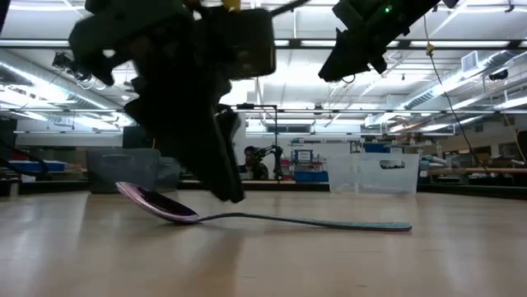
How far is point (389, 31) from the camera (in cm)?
40.3
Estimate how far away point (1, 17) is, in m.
0.366
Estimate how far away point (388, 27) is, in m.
0.400
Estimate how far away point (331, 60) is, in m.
0.442
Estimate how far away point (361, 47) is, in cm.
40.8
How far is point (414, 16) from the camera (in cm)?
39.6
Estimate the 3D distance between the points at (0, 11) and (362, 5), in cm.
51.4
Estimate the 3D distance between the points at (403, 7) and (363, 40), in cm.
8.0
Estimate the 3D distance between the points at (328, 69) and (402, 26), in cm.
12.0
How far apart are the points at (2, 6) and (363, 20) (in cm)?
48.4
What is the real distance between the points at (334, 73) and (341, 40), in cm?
6.3
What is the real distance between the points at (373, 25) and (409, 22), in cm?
5.2
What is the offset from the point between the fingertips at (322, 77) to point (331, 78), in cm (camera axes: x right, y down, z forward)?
1.7, 0.2, 0.3
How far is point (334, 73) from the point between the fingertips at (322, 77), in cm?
2.3
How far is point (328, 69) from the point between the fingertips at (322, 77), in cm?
2.8
